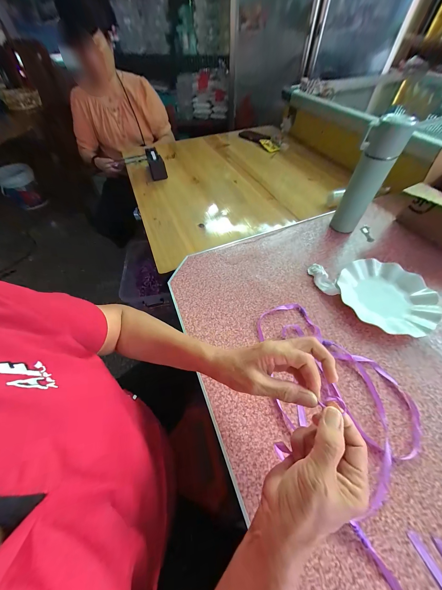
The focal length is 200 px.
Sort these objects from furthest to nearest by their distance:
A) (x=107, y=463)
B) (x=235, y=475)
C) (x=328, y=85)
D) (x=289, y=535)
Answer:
1. (x=328, y=85)
2. (x=235, y=475)
3. (x=107, y=463)
4. (x=289, y=535)

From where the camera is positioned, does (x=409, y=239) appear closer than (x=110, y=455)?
No

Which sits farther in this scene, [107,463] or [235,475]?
[235,475]

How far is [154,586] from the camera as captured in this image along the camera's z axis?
25.3 centimetres

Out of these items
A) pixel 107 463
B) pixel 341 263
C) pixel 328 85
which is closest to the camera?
pixel 107 463

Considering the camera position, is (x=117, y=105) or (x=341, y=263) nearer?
(x=341, y=263)

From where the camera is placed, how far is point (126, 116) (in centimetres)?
140.9

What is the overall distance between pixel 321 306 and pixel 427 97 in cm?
183.8

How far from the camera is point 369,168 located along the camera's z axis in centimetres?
42.6

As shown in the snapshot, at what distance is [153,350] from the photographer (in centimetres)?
32.6

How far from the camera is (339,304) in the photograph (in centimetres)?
42.5

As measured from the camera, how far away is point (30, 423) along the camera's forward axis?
15.7cm

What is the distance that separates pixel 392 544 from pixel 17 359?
456 mm

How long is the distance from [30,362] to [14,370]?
0.042ft

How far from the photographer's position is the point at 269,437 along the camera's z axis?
0.988 ft

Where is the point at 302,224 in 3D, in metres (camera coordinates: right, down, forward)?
(0.232, -0.202, 0.571)

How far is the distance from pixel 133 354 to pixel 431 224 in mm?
748

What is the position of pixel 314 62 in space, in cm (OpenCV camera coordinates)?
(54.7, -135.2, 116.5)

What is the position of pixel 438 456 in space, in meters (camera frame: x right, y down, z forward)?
(0.308, 0.228, 0.283)

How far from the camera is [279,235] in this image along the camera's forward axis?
54.7cm

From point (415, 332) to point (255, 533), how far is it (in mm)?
398

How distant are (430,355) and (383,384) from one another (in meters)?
0.114

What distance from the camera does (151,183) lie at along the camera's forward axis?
825mm
